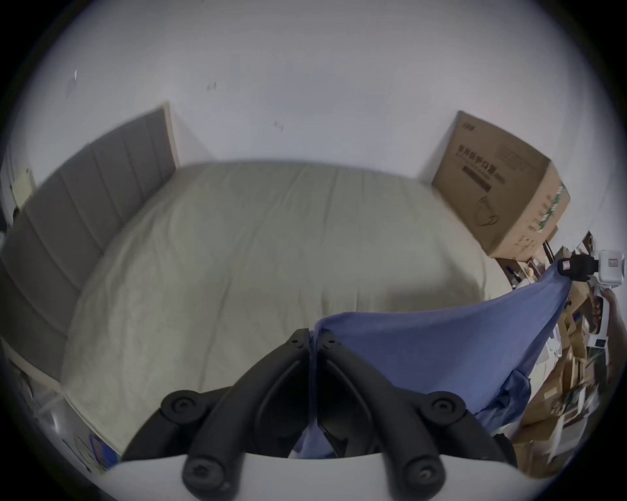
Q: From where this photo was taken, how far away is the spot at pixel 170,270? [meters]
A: 0.355 meters
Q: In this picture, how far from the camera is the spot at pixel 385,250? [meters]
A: 0.487 meters
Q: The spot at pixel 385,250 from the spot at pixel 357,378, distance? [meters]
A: 0.466 meters
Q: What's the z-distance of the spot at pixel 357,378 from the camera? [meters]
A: 0.061 meters
